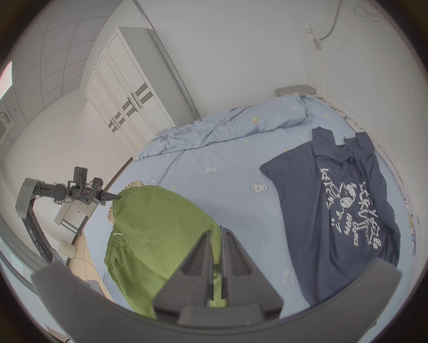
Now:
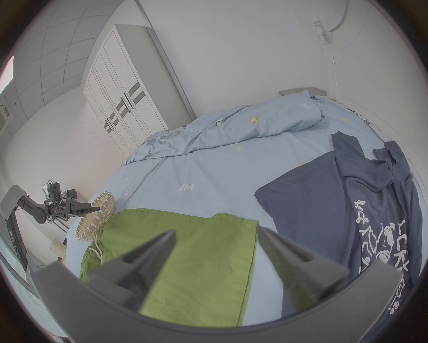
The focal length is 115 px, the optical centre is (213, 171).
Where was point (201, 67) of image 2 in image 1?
[203, 68]
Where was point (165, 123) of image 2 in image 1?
[173, 121]
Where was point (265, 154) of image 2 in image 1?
[264, 145]
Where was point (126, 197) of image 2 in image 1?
[153, 184]
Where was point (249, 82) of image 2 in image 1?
[247, 81]
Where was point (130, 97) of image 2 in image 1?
[137, 97]
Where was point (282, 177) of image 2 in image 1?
[276, 158]
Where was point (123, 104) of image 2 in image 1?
[129, 104]
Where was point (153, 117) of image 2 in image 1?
[161, 115]
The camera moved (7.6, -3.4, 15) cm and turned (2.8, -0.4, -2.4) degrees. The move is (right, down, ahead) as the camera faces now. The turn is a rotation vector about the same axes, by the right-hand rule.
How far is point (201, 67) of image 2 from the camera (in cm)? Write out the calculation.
Match in image 1: (203, 68)
Lens distortion: too large to triangulate
Estimated depth: about 107.2 cm
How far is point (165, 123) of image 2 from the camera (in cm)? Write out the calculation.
Match in image 1: (173, 121)
Lens distortion: too large to triangulate
Estimated depth: about 118.7 cm
